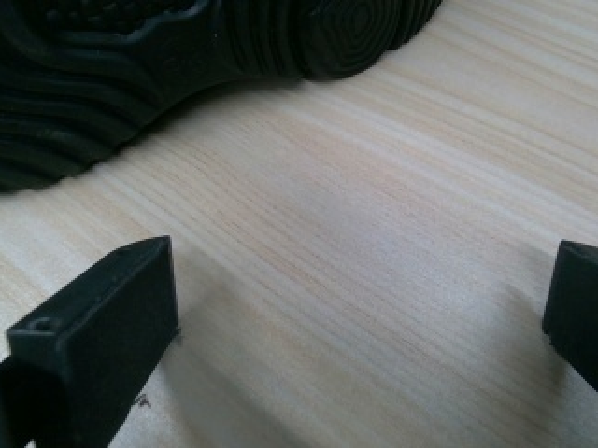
Q1. Work out how far the spot at (492, 430) is from the camera's viewpoint.
1: 4.3 cm
2: 8.8 cm
A1. 2

Q2. Estimate how far from the lens the spot at (268, 346) is.
1: 6.3 cm
2: 4.0 cm
3: 9.9 cm
4: 2.5 cm
A2. 3

Q3. Order the spot at (585, 277) and the spot at (258, 406) by distance to the camera: which is closest?
1: the spot at (585, 277)
2: the spot at (258, 406)
A3. 1

Q4. How far is the spot at (163, 133) from where the picture was taken?
1: 13.0 cm
2: 22.2 cm
3: 37.9 cm
4: 7.6 cm
A4. 1

Q5. Along the viewing direction, how far away is the spot at (531, 105)?
1: 4.9 cm
2: 7.9 cm
3: 12.8 cm
4: 20.9 cm
A5. 3

Q6. What is the depth value of the spot at (77, 224)?
1: 112.0 cm
2: 24.8 cm
3: 11.7 cm
4: 52.7 cm
A6. 3

Q7. Can you measure the spot at (268, 346) to the spot at (492, 430)?
1: 5.4 cm
2: 22.8 cm
3: 11.1 cm
A7. 1

